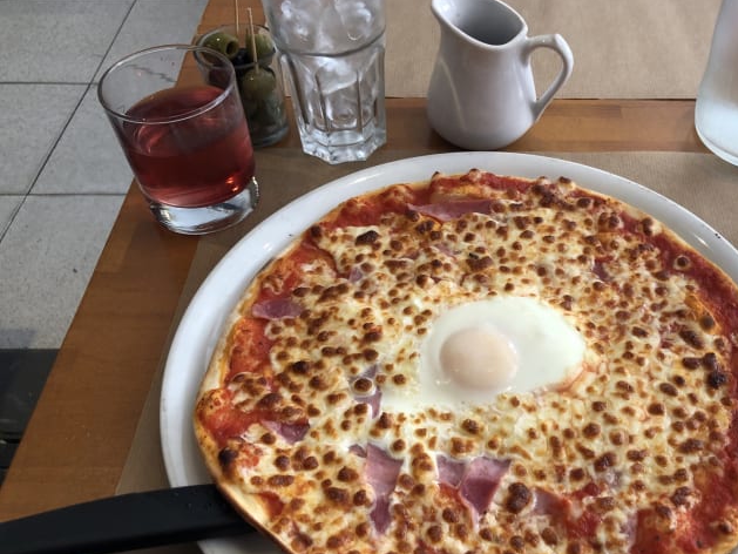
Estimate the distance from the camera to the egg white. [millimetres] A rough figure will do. Roughly 563 mm.
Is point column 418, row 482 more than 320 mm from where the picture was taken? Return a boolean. True
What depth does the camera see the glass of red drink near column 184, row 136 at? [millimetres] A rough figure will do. Roughly 594 mm.
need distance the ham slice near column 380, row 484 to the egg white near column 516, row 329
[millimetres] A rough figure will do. Roughly 108 mm.
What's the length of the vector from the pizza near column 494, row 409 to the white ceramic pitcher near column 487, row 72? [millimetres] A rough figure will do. Roughly 213 mm.
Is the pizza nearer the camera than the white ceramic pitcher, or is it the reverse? The pizza.
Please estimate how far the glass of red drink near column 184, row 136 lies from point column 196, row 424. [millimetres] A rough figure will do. Roughly 167 mm.
